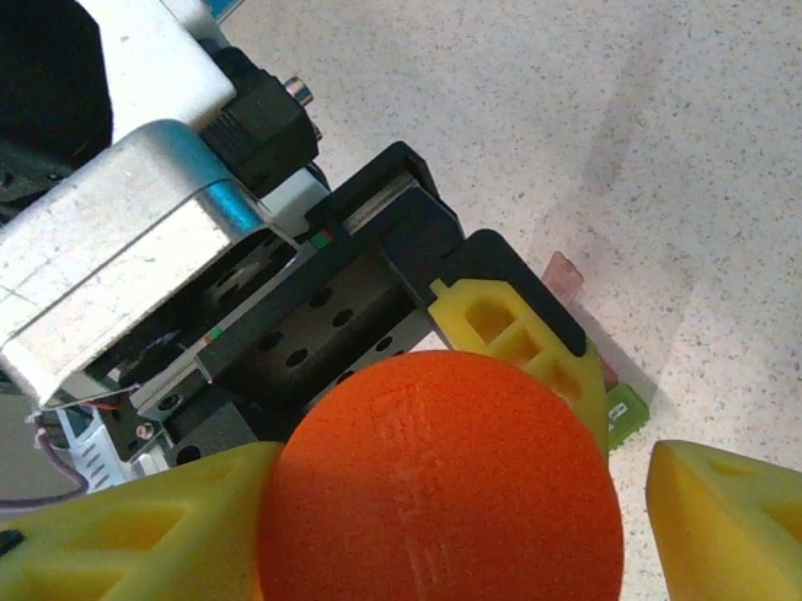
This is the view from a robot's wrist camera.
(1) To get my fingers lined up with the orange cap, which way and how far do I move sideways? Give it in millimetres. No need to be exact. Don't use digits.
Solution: Left by four millimetres.
